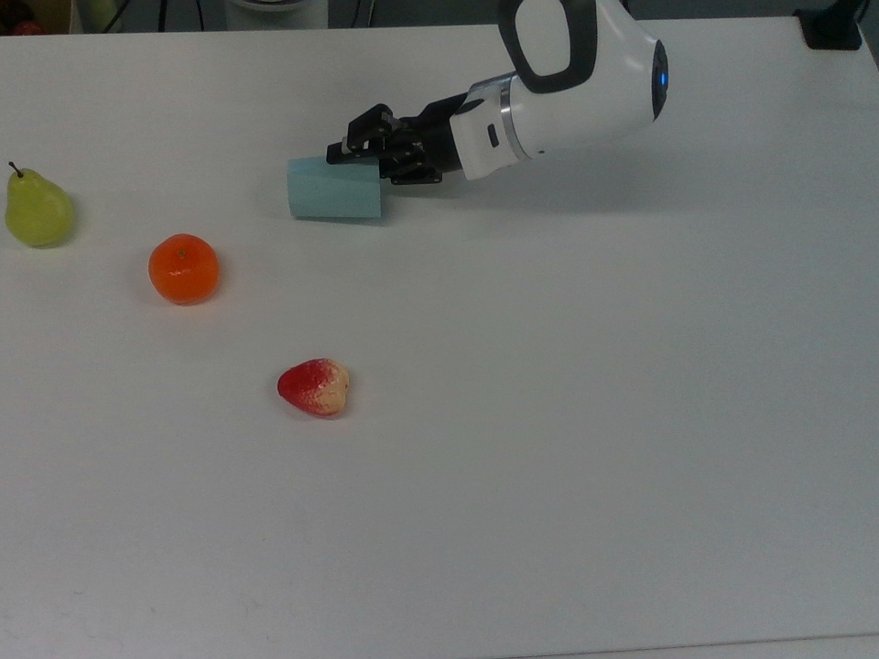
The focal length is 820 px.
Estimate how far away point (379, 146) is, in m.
0.888
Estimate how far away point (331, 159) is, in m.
0.916
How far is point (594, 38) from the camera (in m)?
0.717
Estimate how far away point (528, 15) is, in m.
0.718
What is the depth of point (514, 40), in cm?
73.8
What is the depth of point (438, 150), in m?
0.838
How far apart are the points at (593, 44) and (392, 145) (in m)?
0.233
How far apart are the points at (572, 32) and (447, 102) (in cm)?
15.9
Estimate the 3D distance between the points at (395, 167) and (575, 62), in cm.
24.9
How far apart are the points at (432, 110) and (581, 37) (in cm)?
17.5
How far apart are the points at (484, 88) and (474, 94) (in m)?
0.011
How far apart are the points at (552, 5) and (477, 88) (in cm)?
12.1
